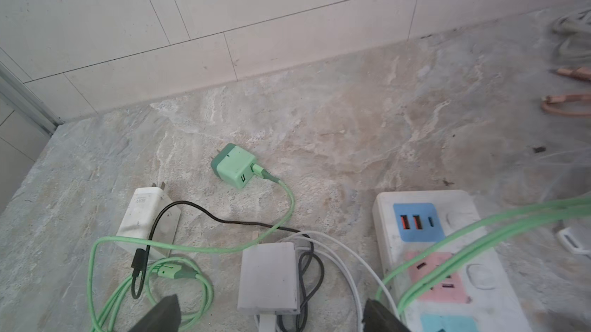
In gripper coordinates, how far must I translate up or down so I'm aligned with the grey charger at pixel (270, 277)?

7.5 centimetres down

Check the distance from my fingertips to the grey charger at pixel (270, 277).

11.0 centimetres

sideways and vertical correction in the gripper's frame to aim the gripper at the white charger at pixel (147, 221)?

11.8 centimetres left, 5.5 centimetres down

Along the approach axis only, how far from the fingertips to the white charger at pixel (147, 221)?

12.6 centimetres

